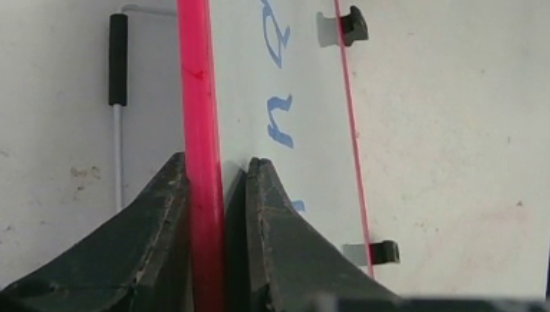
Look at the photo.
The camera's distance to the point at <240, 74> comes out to 154 mm.
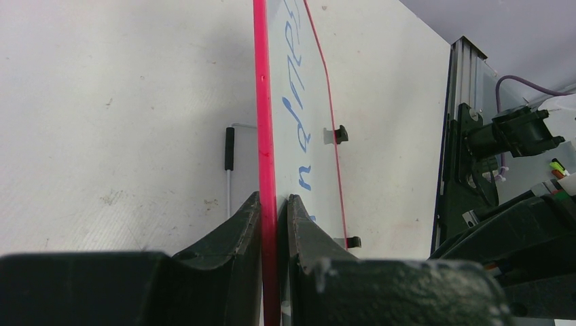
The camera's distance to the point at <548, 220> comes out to 153 mm.
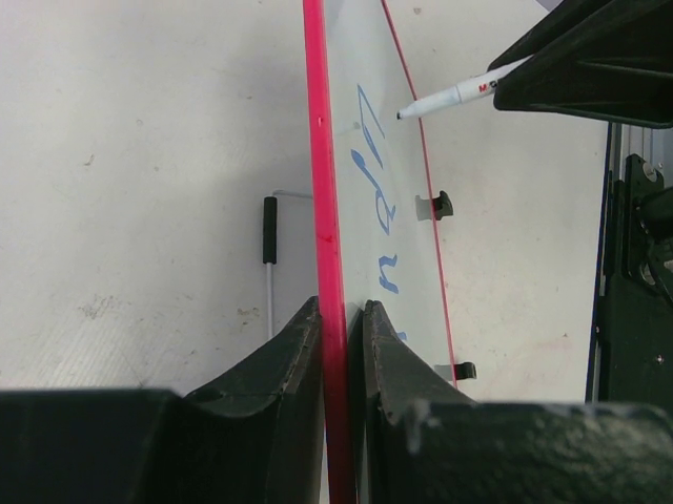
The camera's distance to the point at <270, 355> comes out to 97 mm.
